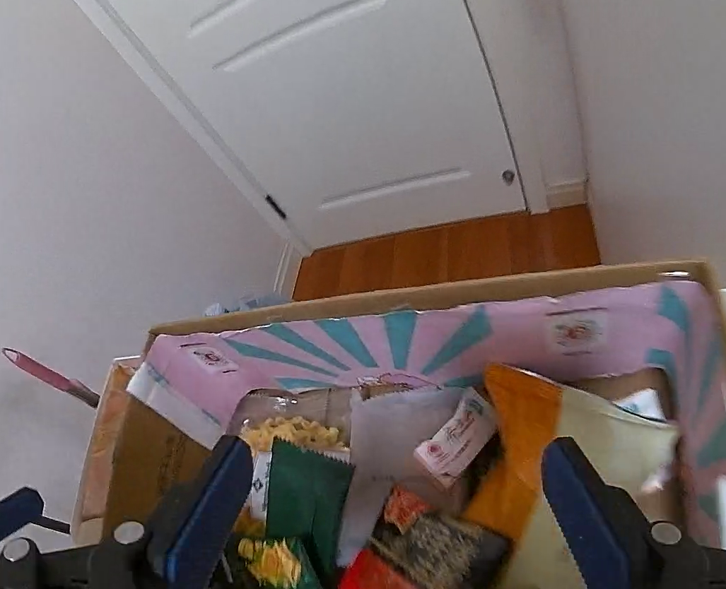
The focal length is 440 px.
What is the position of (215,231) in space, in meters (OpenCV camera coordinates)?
(-0.423, -0.185, 1.190)

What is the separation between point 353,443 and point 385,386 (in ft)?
0.139

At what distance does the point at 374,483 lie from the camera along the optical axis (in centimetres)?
21.0

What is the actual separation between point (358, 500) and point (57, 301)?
2.727ft

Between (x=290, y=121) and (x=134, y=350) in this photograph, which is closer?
(x=134, y=350)

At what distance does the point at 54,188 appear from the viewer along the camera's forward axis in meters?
0.739

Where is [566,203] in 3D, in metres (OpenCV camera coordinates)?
(0.599, -0.281, 1.177)

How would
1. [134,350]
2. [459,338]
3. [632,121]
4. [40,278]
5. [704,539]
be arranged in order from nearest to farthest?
1. [704,539]
2. [459,338]
3. [632,121]
4. [40,278]
5. [134,350]

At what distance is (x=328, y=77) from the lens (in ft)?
3.138

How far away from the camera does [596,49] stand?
1.703 ft

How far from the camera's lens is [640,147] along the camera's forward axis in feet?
1.443

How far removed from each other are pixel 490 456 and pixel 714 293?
0.138m

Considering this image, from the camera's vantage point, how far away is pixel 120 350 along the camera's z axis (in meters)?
0.873

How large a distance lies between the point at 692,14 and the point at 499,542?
330 mm

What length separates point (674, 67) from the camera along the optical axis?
247 millimetres

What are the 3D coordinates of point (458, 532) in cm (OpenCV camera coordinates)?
(3.8, 9.6, 15.5)

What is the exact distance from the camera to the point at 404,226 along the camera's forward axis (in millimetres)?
1390

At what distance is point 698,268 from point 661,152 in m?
0.316

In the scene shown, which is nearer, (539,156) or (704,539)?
(704,539)

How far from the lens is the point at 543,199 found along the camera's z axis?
1.175 meters

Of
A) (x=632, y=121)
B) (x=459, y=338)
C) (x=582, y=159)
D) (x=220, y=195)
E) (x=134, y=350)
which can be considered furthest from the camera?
(x=220, y=195)

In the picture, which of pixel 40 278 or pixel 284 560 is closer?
pixel 284 560

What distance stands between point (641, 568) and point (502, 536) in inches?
4.02
